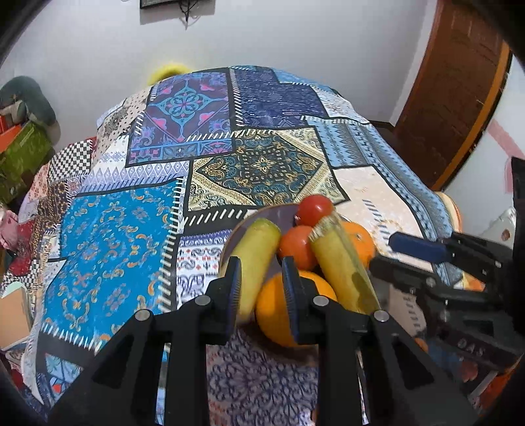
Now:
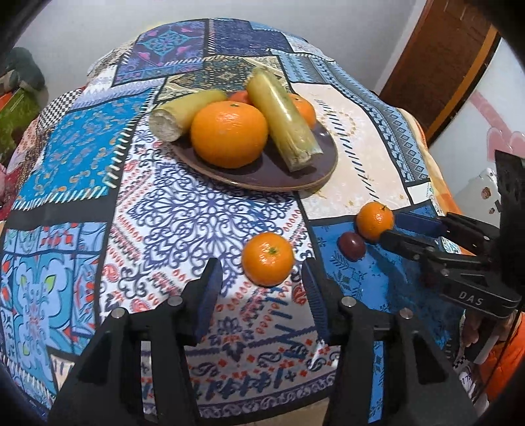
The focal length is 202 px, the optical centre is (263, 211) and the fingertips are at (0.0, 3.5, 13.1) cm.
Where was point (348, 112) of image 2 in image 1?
[397, 220]
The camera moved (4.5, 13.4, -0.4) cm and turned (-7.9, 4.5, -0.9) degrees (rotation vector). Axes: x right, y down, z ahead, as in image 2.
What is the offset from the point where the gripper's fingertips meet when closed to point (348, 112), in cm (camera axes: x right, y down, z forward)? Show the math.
Same point in image 1: (397, 220)
Lens distortion: too large to triangulate
Depth by eye ≈ 26.8 cm
Right of the camera ≈ 13.2 cm
Down from the camera ≈ -15.4 cm
Offset = (right, down, depth) - fingertips = (13.2, -15.4, 26.8) - (0.0, 3.5, 13.1) = (13.2, -18.9, 13.7) cm
Between the fingers? no
